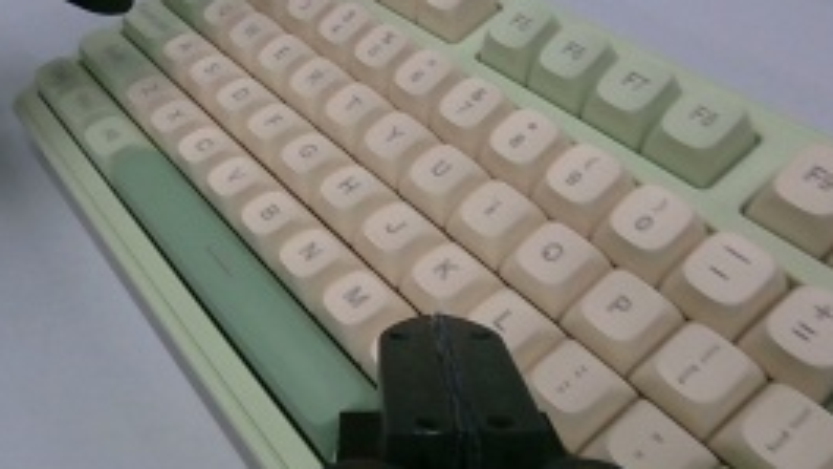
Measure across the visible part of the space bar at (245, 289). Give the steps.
Actual size ≈ 1.7 cm
Endpoints: (213, 316), (266, 272)
Size in the image = √((266 − 213)² + (316 − 272)²) = 69 px
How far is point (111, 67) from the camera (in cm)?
23.1
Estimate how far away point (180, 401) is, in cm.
18.7
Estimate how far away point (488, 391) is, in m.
0.078
